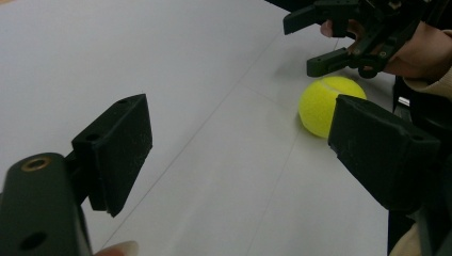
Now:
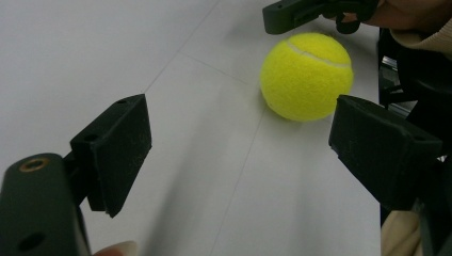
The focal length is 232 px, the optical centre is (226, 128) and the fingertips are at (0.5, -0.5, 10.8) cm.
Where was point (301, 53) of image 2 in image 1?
[330, 89]
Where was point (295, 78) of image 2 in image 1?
[326, 105]
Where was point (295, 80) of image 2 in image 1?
[326, 107]
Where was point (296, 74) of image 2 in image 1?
[326, 102]
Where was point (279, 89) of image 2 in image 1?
[314, 112]
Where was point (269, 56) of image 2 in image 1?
[306, 89]
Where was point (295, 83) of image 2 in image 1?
[326, 109]
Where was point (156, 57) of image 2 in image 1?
[221, 87]
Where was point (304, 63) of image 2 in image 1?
[332, 96]
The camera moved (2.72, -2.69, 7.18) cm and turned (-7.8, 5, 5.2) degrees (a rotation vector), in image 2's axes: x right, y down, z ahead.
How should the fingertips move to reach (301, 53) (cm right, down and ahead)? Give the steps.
Match in image 1: (330, 89)
Lens distortion: small
With the camera's turn undone = (330, 89) rotated by (7.8, -5, -5.2) degrees = (304, 49)
Parallax in y = 49 - 53 = -4 px, too small to triangulate
Depth by eye ≈ 15.3 cm
Right of the camera = (x - centre x) * depth / focal length = (301 - 226) * 15.3 / 232 = 4.9 cm
Down from the camera = (y - centre y) * depth / focal length = (53 - 128) * 15.3 / 232 = -4.9 cm
From the fingertips = (right, down, depth) - fingertips = (4.9, -4.9, 15.3) - (0.5, -0.5, 10.8) = (4.4, -4.4, 4.5) cm
Would the fingertips close on that exact spot? no
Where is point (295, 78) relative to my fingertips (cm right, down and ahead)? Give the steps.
Match in image 1: (326, 105)
Lens distortion: small
With the camera's turn undone = (326, 105) rotated by (7.8, -5, -5.2) degrees = (301, 66)
Parallax in y = 66 - 78 = -12 px
Pixels from centre = 66 - 128 = -62 px
Depth = (focal length * move down - pixels from centre * move ahead) / parallax = (232 * (-2.69) - (-62) * 7.18) / (-12) = (-624.08 - (-445.16)) / (-12) = -178.92 / (-12) = 14.9 cm
Right of the camera = (x - centre x) * depth / focal length = (295 - 226) * 14.9 / 232 = 4.4 cm
Down from the camera = (y - centre y) * depth / focal length = (78 - 128) * 14.9 / 232 = -3.2 cm
From the fingertips = (right, down, depth) - fingertips = (4.4, -3.2, 14.9) - (0.5, -0.5, 10.8) = (3.9, -2.7, 4.1) cm
Would the fingertips close on that exact spot? no
